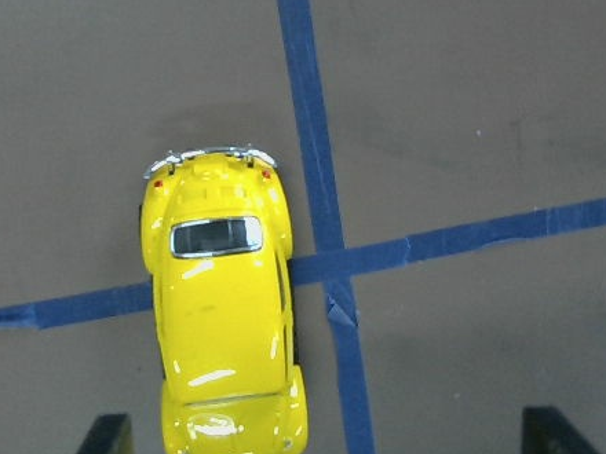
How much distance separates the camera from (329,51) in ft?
0.676

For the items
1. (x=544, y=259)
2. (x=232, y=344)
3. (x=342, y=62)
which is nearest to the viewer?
(x=232, y=344)

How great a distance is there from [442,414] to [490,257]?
0.202 feet

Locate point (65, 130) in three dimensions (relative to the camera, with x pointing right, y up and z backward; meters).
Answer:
(-0.076, 0.031, -0.202)

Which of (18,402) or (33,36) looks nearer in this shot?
(33,36)

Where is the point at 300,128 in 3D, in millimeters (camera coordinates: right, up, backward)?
(-1, 33, -211)

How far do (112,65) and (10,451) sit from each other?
0.460 ft

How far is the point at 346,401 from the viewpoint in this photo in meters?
0.237

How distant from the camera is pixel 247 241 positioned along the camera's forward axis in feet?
0.606

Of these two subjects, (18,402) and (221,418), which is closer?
(221,418)

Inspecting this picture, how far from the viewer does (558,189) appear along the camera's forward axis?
227mm

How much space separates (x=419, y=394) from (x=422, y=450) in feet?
0.076

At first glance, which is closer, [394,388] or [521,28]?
[521,28]

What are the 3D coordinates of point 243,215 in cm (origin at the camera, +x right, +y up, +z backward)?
(-1.7, 0.3, -18.6)

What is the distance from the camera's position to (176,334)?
18.4 cm

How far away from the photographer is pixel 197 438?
19.2cm

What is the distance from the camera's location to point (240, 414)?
0.192 m

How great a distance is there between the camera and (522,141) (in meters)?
0.221

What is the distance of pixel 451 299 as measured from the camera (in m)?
0.232

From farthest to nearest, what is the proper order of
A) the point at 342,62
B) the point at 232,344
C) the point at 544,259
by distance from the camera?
the point at 544,259 → the point at 342,62 → the point at 232,344

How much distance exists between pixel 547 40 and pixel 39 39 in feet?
0.541

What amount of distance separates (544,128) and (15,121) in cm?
17.5

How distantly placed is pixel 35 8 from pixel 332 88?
9.7 centimetres
